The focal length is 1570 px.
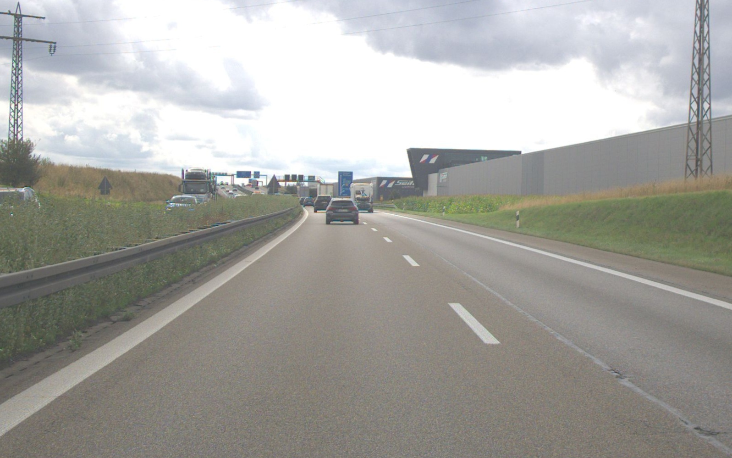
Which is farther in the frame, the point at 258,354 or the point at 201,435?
the point at 258,354

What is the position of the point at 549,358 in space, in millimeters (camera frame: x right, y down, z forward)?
(1740, 1218, 14900)

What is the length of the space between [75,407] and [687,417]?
4317 millimetres

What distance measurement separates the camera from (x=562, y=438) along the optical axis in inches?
391

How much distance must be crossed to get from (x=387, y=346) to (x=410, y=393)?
3.85 meters

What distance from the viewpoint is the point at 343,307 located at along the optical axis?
2127cm

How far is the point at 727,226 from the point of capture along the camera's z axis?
152 feet

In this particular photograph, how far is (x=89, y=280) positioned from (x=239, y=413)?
7156mm

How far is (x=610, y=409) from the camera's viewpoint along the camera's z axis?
445 inches

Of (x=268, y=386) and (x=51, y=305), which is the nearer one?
(x=268, y=386)

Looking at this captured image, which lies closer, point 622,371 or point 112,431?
point 112,431

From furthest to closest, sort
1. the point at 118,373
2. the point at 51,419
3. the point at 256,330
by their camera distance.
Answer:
the point at 256,330 → the point at 118,373 → the point at 51,419

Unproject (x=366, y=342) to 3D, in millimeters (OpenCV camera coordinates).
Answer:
(6, 1172, 16387)

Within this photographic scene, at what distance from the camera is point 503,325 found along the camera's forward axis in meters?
18.4

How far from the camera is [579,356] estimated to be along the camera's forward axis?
586 inches

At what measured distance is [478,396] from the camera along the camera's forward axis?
11993 mm

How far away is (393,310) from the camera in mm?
20683

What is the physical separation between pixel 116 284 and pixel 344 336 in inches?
140

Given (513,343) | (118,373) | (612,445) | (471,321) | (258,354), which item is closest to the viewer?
(612,445)

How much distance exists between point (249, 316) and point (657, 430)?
983 cm

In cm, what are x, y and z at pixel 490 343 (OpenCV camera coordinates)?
(129, 118, 1628)

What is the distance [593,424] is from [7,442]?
12.7ft

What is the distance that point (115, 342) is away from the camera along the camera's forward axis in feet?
53.5
